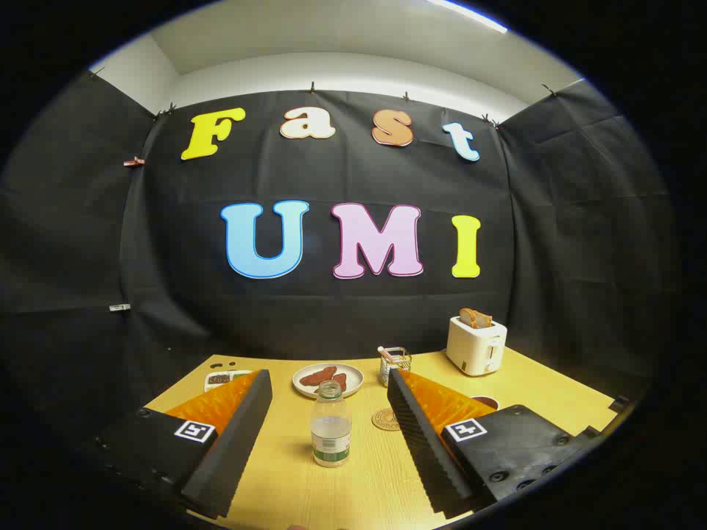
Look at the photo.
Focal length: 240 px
### nearer the camera? the coaster at (385, 419) or the uncapped bottle at (330, 434)
the uncapped bottle

### Which one is less deep in the scene, pixel (343, 124) or pixel (513, 162)?
pixel (343, 124)

### Distance, pixel (343, 124) to the uncapped bottle at (330, 434)? Roughly is fine.
~1147 mm

### Work out how far pixel (247, 113) is from the camera's viewpoint. Roughly is fine.
~787 mm

### what's the gap in depth from pixel (266, 448) to pixel (405, 317)
Roughly is fine.
~597 mm

### Distance of pixel (178, 183) from the lens? Roughly is fine.
~730 mm

### Pixel (247, 113) to the coaster at (385, 419), how far? Roughly is fine.
~1329 mm

### Does pixel (240, 160) fall at a range of less than 1400 mm from the camera? Write 1 for yes and 0 for no.
1

